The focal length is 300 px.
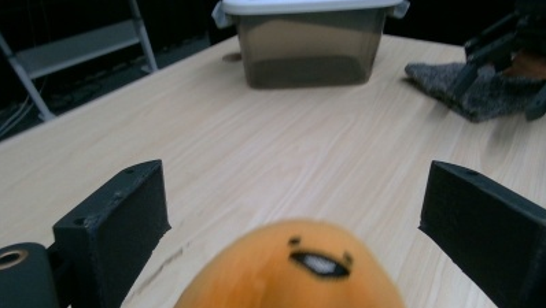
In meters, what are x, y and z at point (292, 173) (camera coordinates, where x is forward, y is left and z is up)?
(0.327, -0.022, -0.021)

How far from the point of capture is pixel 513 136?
35.5 centimetres

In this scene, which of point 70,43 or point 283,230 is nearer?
point 283,230

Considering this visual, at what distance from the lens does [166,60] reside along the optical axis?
2.33 metres

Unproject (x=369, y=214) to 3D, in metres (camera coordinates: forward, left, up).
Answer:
(0.279, -0.090, -0.056)

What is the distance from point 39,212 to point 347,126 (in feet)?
1.18

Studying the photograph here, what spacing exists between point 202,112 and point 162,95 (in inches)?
3.93

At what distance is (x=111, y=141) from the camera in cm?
38.8

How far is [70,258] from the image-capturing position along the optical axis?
5.9cm

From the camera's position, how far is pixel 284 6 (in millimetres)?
376

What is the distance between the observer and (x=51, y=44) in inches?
64.26

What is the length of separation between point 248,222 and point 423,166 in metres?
0.20

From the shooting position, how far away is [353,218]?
0.28m

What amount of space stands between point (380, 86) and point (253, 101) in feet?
0.65

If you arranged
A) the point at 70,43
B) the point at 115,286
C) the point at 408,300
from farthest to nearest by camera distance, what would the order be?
the point at 70,43 → the point at 408,300 → the point at 115,286

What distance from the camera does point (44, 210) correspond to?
302mm

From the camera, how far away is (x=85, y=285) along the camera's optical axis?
0.200ft

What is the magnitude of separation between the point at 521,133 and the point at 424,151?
127 mm

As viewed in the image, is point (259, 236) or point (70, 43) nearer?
point (259, 236)

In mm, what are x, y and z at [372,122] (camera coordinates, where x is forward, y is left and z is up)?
(391, -130, 41)

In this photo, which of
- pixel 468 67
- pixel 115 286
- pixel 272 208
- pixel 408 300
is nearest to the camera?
pixel 115 286

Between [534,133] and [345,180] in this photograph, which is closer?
[345,180]

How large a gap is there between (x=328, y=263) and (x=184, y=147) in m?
0.28
